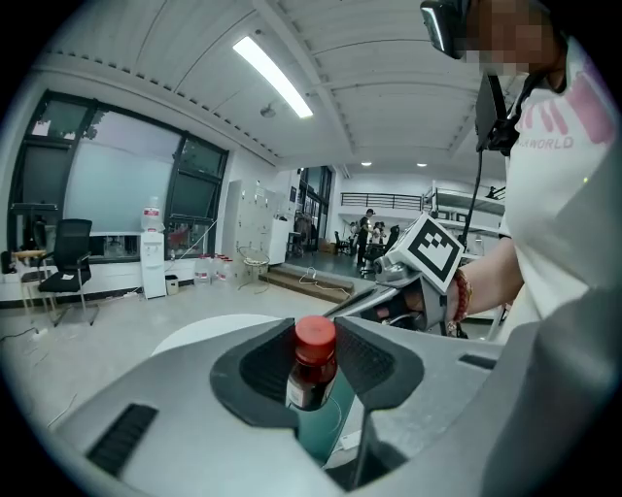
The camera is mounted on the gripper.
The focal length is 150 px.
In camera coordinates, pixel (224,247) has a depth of 2.44 metres.
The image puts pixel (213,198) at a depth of 2.50 metres.
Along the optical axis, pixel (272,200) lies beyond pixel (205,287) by 0.96 metres.
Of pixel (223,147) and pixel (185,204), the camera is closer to pixel (185,204).
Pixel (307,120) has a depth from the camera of 2.02 metres.
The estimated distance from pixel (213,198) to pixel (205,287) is 1.70 metres.
